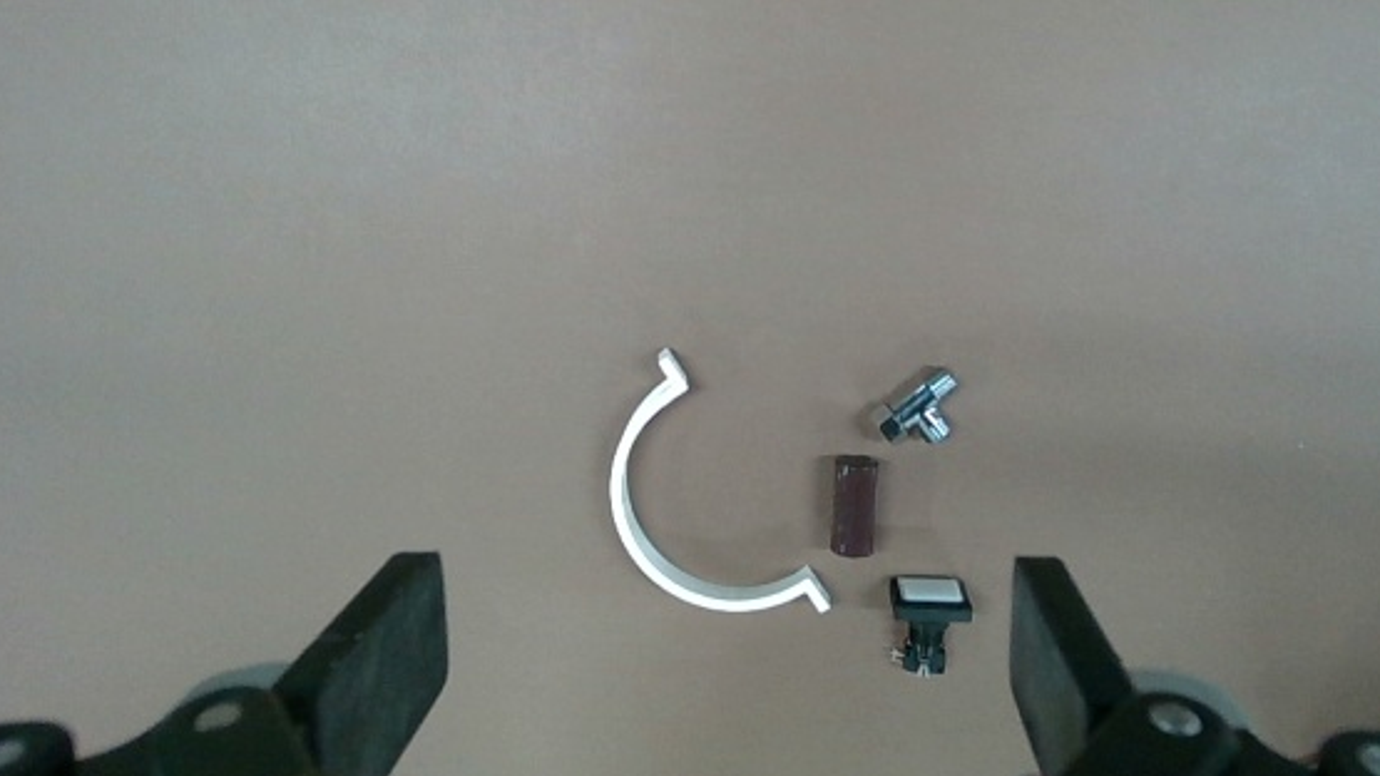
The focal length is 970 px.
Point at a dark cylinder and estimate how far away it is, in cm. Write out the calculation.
Location: (856, 471)
Endpoints: (852, 556), (856, 456)
Size in pixels = sqrt((856 - 852)^2 + (556 - 456)^2) = 100 px
Physical size ≈ 6.5 cm
Depth = focal length * physical size / size in pixels = 970 * 6.5 / 100 = 63.0 cm
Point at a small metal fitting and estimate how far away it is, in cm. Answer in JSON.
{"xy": [911, 411], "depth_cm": 62.7}
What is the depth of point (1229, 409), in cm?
65.2
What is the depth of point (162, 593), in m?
0.637
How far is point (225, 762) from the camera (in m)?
0.096
